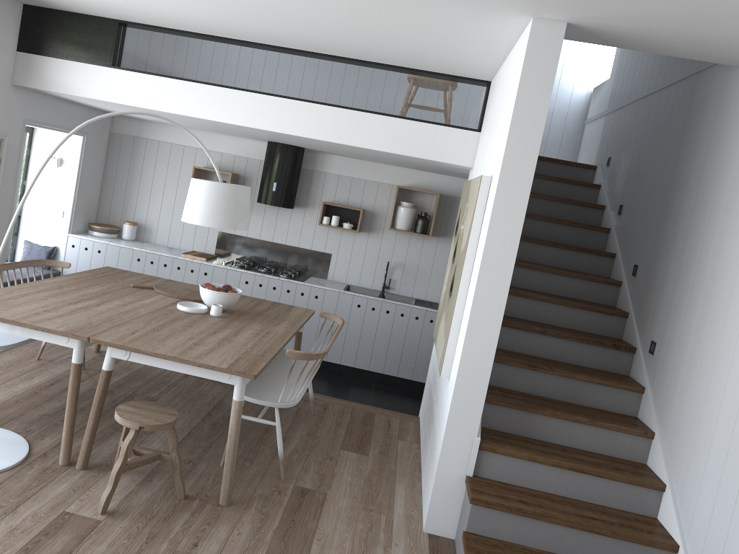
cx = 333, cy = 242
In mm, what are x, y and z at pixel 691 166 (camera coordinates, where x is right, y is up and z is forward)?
(2206, 471, 3920)

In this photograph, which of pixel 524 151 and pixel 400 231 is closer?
pixel 524 151

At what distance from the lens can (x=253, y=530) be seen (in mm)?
3248

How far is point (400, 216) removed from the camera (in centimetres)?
686

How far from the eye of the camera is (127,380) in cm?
502

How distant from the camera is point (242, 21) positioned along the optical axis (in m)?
4.63

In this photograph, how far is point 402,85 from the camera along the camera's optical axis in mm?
5227

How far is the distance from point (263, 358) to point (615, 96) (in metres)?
4.22

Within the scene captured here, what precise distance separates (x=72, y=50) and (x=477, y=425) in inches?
177

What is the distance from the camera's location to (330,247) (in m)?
7.23

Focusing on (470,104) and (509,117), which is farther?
(470,104)

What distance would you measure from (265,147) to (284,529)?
15.6ft

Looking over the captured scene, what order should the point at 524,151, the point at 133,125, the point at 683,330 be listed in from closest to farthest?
the point at 524,151, the point at 683,330, the point at 133,125

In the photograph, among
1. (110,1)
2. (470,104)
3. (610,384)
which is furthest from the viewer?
(470,104)

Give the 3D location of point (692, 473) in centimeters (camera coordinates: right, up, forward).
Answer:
(180, -115, 318)

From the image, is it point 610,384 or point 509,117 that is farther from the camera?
point 610,384

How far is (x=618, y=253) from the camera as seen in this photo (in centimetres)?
488

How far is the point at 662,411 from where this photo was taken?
12.0 feet

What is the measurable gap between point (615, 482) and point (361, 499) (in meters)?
1.42

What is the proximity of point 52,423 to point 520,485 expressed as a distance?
2852 mm

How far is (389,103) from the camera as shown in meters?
5.25

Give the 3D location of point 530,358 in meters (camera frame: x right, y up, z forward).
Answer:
(1.28, -0.75, 4.12)

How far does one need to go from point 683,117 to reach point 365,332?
11.8 ft
